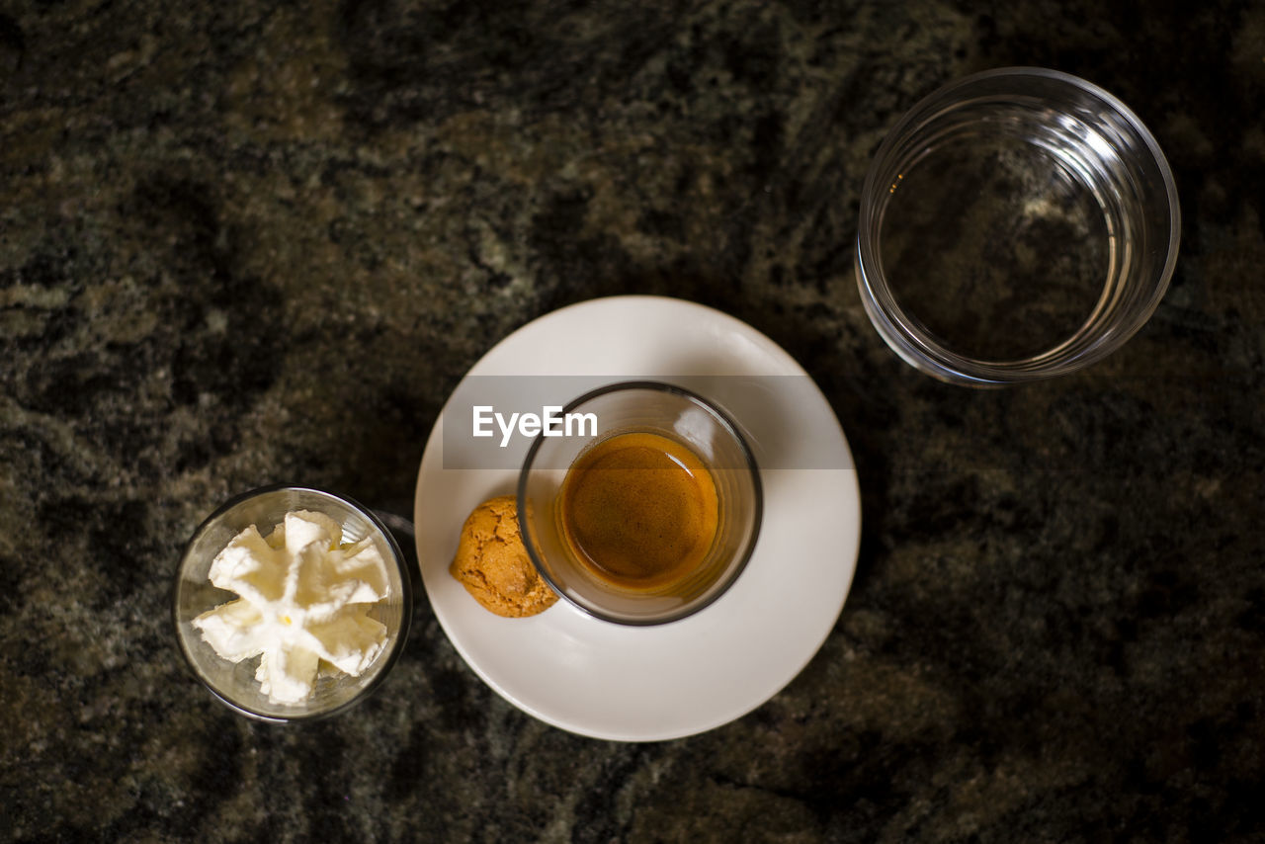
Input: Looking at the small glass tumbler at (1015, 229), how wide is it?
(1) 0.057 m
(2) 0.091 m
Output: (2)
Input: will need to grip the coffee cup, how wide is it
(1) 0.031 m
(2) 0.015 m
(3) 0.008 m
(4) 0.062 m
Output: (4)
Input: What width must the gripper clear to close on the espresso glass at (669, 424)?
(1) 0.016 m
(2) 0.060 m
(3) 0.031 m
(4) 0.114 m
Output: (2)
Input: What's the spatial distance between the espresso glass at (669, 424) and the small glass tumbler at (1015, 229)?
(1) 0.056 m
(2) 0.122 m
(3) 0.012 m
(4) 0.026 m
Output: (2)
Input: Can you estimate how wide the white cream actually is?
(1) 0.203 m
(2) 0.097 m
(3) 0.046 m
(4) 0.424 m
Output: (3)
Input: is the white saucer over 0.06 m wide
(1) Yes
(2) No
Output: (1)
